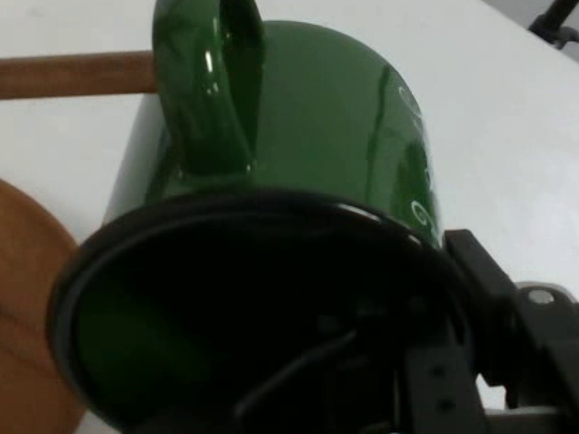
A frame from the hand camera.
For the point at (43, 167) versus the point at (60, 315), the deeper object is the point at (43, 167).
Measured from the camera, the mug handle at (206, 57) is 13.9 centimeters away.
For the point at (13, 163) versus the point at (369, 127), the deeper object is the point at (13, 163).
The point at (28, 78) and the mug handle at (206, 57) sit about 5.9 centimeters from each other.
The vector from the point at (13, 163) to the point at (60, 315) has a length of 21.7 centimeters.
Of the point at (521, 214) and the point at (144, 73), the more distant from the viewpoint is the point at (521, 214).
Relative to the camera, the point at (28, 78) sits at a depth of 18.0 centimeters.
